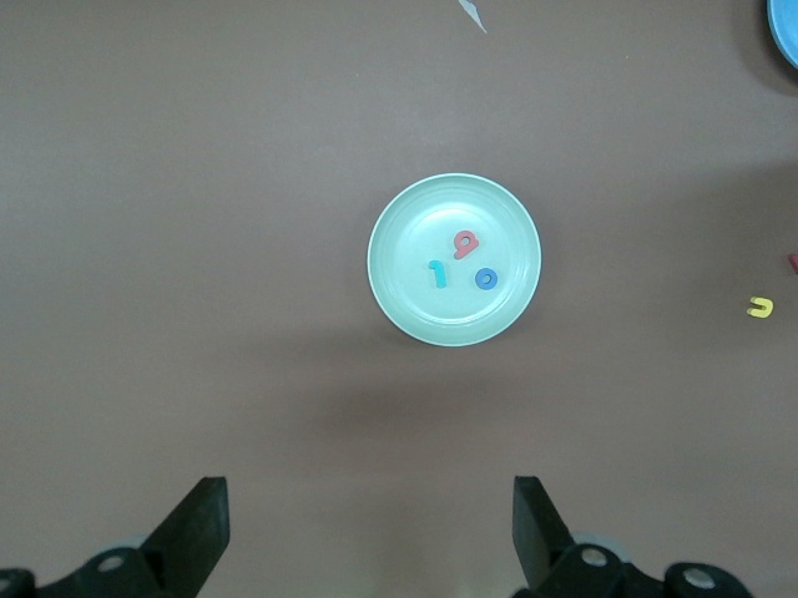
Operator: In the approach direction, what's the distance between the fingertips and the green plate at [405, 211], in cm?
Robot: About 40.2 centimeters along the axis.
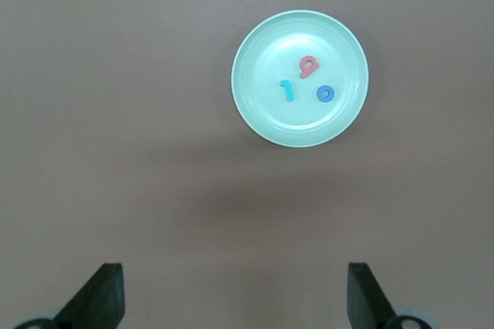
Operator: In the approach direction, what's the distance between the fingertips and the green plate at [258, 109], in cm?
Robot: About 41.0 centimeters along the axis.
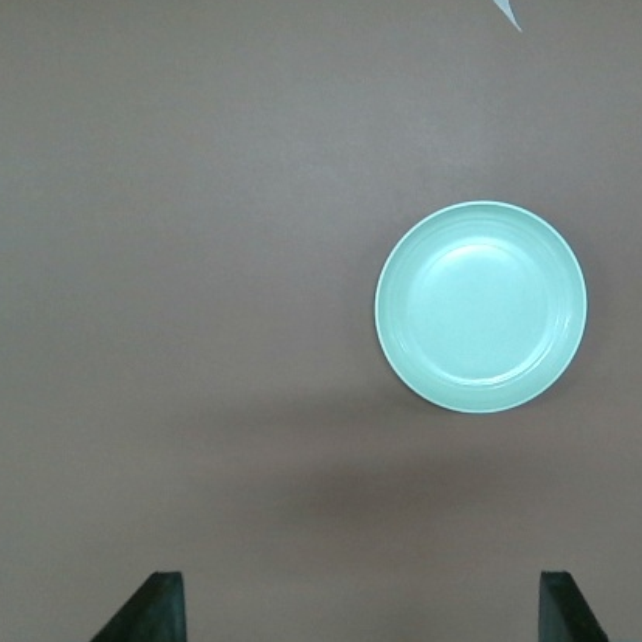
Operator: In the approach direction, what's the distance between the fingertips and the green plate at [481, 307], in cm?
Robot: About 42.2 centimeters along the axis.
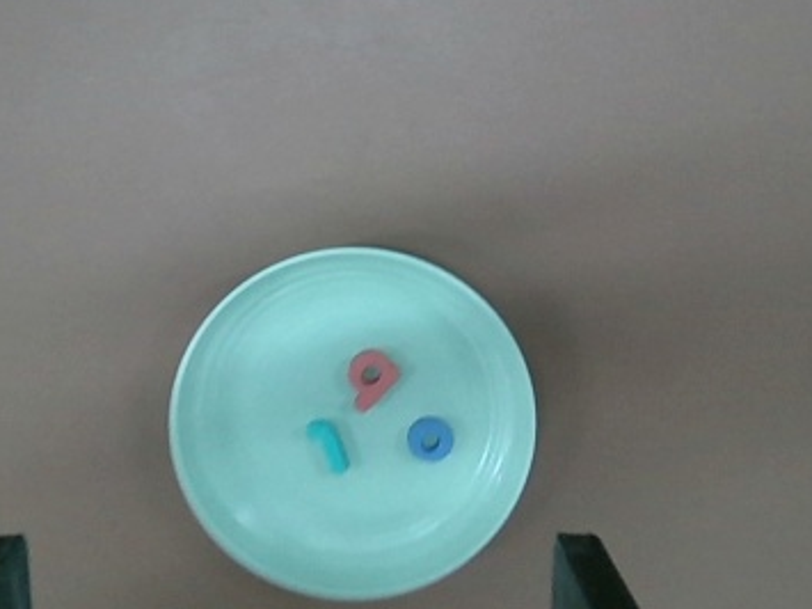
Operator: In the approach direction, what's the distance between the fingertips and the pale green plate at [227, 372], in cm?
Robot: About 32.2 centimeters along the axis.
